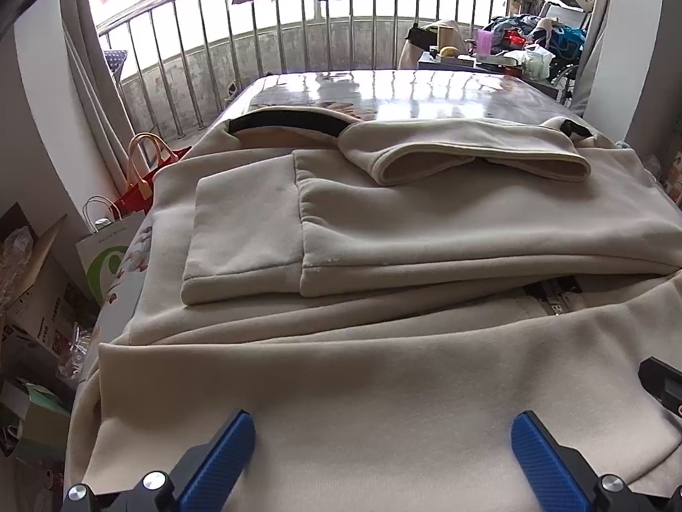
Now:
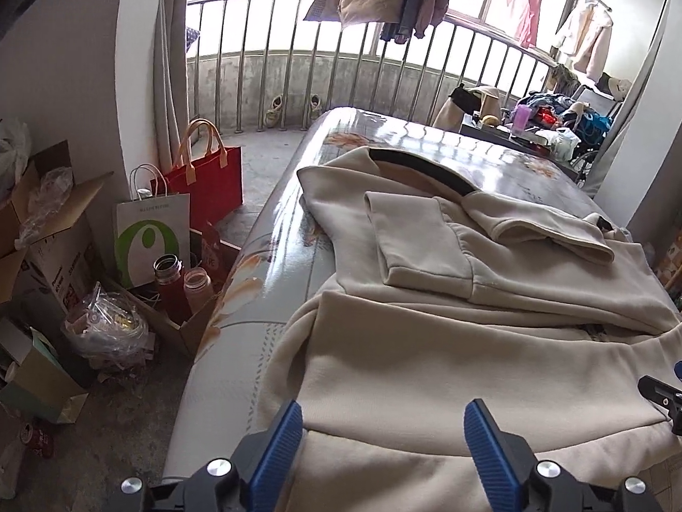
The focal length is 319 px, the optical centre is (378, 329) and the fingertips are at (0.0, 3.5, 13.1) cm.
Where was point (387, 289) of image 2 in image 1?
[179, 314]
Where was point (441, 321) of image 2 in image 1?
[226, 350]
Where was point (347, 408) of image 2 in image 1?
[123, 478]
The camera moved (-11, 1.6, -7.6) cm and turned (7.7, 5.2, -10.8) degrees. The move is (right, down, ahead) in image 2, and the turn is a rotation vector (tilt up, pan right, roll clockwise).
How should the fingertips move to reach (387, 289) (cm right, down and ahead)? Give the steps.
Match in image 1: (179, 314)
Lens distortion: too large to triangulate
Depth by eye ≈ 19.7 cm
Right of the camera = (x − centre x) × depth ÷ focal length = (387 − 378) × 19.7 ÷ 319 = 0.6 cm
Down from the camera = (y − centre y) × depth ÷ focal length = (289 − 329) × 19.7 ÷ 319 = -2.5 cm
Offset = (right, down, depth) − fingertips = (0.6, -2.5, 19.7) − (0.0, 3.5, 13.1) = (0.6, -6.0, 6.6) cm
Would closing now pinch that exact spot? no
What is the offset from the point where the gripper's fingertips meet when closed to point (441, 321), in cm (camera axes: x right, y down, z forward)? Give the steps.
Match in image 1: (226, 350)
Lens distortion: small
Corrected for the turn = (226, 350) rotated by (-7.7, -5.2, 10.8) degrees = (181, 362)
Shift in x = 181 − 441 = -260 px
Pixels from centre = 181 − 378 = -197 px
Depth = (focal length × move right − pixels from centre × move ahead) ÷ shift = (319 × (-11) − (-197) × (-7.6)) ÷ (-260) = (-3509 − 1497.2) ÷ (-260) = -5006.2 ÷ (-260) = 19.3 cm
Right of the camera = (x − centre x) × depth ÷ focal length = (441 − 378) × 19.3 ÷ 319 = 3.8 cm
Down from the camera = (y − centre y) × depth ÷ focal length = (321 − 329) × 19.3 ÷ 319 = -0.5 cm
Offset = (right, down, depth) − fingertips = (3.8, -0.5, 19.3) − (0.0, 3.5, 13.1) = (3.8, -4.0, 6.2) cm
Would closing now pinch that exact spot? no
